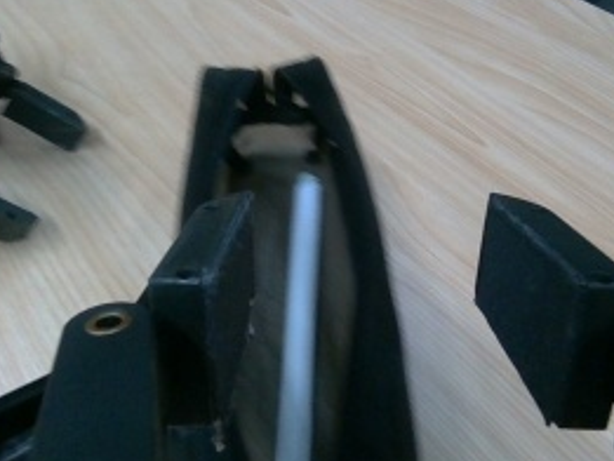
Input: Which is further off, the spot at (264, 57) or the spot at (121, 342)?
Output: The spot at (264, 57).
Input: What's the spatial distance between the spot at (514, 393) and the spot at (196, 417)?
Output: About 16.8 cm.
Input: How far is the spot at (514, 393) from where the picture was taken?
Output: About 20.7 cm.
